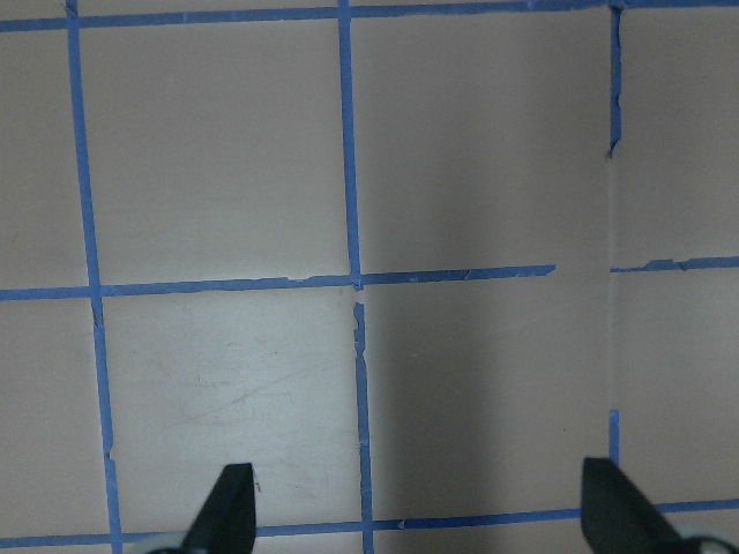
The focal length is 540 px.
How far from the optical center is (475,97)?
0.483 metres

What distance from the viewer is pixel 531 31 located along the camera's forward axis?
0.479 metres

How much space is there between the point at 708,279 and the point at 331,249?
35.5 cm

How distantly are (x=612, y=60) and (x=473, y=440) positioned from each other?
0.373 metres

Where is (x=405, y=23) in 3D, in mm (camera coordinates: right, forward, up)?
(30, 476, 228)

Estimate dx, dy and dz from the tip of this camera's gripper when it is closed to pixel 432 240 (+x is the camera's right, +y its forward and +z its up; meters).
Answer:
(0.043, 0.334, 0.093)

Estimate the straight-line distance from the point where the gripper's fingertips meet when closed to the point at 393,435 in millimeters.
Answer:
361

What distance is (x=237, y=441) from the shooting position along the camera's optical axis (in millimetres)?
507

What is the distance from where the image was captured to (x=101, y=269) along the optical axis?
19.27 inches

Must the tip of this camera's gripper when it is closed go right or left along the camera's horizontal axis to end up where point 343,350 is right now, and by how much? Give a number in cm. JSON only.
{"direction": "left", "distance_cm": 4.0}

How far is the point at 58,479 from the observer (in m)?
0.506

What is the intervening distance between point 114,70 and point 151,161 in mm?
84

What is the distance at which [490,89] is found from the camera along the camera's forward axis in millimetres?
483

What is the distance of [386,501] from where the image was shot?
51.5 cm

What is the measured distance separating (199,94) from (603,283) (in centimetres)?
40.8

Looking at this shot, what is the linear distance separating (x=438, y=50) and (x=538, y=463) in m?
0.397

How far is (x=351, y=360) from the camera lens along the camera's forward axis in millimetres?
502

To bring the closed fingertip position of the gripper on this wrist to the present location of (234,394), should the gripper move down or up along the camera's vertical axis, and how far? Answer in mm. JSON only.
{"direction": "down", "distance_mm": 50}

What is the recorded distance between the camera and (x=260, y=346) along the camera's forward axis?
0.499m

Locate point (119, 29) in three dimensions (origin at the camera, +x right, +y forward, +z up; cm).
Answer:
(-22.3, 47.1, 22.1)

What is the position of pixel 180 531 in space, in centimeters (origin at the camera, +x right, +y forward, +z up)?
(-18.4, 51.4, -24.3)

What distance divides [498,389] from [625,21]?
355 millimetres
